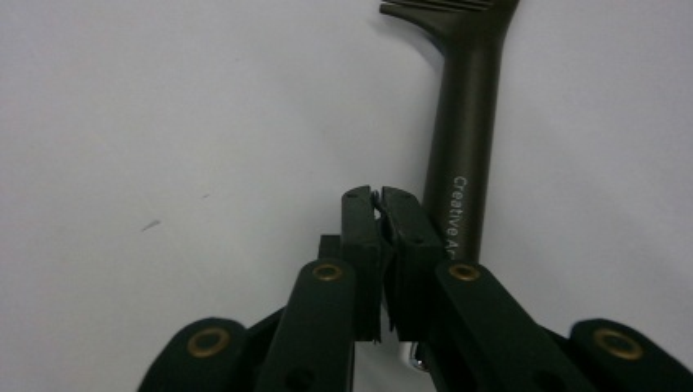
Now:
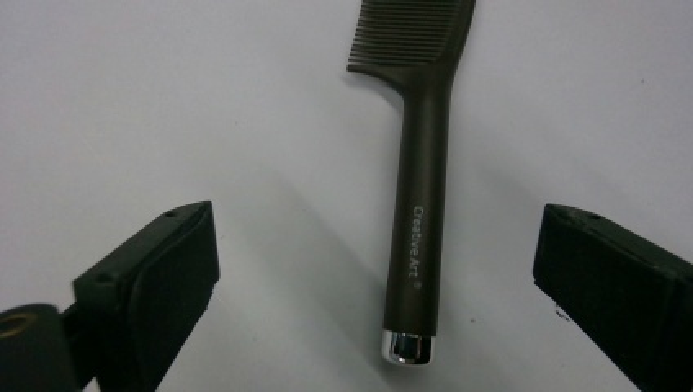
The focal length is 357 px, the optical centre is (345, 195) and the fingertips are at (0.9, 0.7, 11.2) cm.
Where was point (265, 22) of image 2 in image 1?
out of view
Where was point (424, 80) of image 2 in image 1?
[471, 30]
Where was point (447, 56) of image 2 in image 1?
[501, 4]
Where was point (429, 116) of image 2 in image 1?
[476, 70]
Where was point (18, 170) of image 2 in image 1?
out of view
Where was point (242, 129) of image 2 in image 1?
[242, 68]
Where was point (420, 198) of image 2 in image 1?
[462, 167]
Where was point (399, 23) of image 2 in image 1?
out of view
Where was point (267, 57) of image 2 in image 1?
out of view
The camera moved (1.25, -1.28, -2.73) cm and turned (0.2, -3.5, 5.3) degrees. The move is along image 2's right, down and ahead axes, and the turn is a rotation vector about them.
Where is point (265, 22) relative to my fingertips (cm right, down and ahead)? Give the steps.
Match in image 1: out of view, so can't triangulate
Depth: about 16.6 cm
Right of the camera = (x - centre x) * depth / focal length = (265 - 345) * 16.6 / 357 = -3.7 cm
Down from the camera = (y - centre y) * depth / focal length = (22 - 195) * 16.6 / 357 = -8.0 cm
From the fingertips = (right, down, depth) - fingertips = (-3.7, -8.0, 16.6) - (0.9, 0.7, 11.2) = (-4.6, -8.7, 5.4) cm
Would the fingertips close on that exact spot? no
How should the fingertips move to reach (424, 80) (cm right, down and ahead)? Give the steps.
Match in image 1: (471, 30)
Lens distortion: small
Without the rotation = (471, 30) rotated by (-0.2, 3.5, -5.3) degrees = (480, 16)
Shift in y = 16 - 80 = -64 px
Pixels from centre = 16 - 195 = -179 px
Depth = (focal length * move down - pixels from centre * move ahead) / shift = (357 * (-1.28) - (-179) * (-2.73)) / (-64) = (-456.96 - 488.67) / (-64) = -945.63 / (-64) = 14.8 cm
Right of the camera = (x - centre x) * depth / focal length = (424 - 345) * 14.8 / 357 = 3.3 cm
Down from the camera = (y - centre y) * depth / focal length = (80 - 195) * 14.8 / 357 = -4.8 cm
From the fingertips = (right, down, depth) - fingertips = (3.3, -4.8, 14.8) - (0.9, 0.7, 11.2) = (2.4, -5.5, 3.6) cm
Would the fingertips close on that exact spot? no
